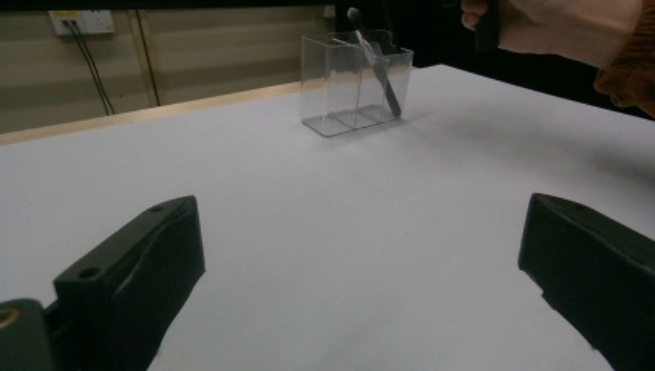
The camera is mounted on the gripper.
Looking through the camera, the dark brush at x=377, y=73 is about 37.9 centimeters away.
From the spot at x=453, y=350 to the dark brush at x=377, y=73 it is 29.4 centimeters.
The picture puts the spot at x=606, y=319 at a depth of 6.8 centimeters.
